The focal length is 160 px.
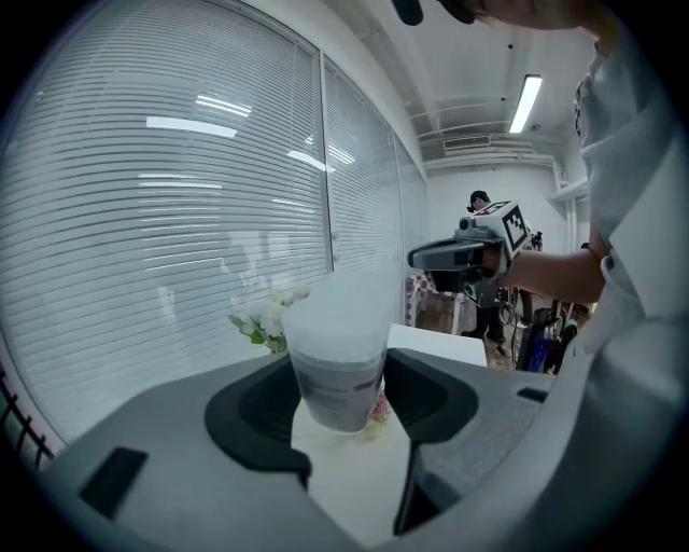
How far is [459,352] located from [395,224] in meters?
1.180

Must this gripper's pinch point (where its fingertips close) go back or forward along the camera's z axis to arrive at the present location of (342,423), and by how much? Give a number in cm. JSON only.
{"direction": "back", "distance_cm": 2.6}

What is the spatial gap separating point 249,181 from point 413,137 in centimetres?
337.5

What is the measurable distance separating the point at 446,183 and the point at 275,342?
4443mm

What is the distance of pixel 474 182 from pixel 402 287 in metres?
3.377

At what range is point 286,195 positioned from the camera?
520mm

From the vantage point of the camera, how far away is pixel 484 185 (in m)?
2.647

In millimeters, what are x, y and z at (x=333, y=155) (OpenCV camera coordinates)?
(-47, -570, 682)

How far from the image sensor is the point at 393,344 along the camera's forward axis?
0.575m

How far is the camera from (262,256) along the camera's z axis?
0.467 meters

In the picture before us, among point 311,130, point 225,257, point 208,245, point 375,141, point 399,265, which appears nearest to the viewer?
point 208,245

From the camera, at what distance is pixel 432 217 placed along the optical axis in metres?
3.430

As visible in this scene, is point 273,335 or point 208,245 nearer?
point 273,335

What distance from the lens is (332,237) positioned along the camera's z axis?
70.5 centimetres

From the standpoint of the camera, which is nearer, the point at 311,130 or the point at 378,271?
the point at 311,130

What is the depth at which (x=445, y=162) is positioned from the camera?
2.806 m

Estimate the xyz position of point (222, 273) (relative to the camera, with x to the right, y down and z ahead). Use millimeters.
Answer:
(-318, -3, 373)

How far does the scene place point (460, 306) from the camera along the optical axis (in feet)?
5.165

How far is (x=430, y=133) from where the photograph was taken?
240.5 cm

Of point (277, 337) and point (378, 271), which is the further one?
point (378, 271)

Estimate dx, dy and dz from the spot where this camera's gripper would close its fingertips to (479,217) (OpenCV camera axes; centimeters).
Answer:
(20.1, -14.1, 8.9)

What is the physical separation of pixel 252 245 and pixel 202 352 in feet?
1.071

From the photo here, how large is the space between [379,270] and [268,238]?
0.829 m

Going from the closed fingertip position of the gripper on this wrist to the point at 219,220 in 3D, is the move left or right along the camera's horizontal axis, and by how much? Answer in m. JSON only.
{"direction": "left", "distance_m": 0.332}

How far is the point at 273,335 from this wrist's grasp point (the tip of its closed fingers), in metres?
0.140

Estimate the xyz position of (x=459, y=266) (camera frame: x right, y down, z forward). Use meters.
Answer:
(0.154, -0.010, 0.190)

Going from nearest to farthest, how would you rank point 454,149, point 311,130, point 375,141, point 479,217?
point 479,217
point 311,130
point 375,141
point 454,149
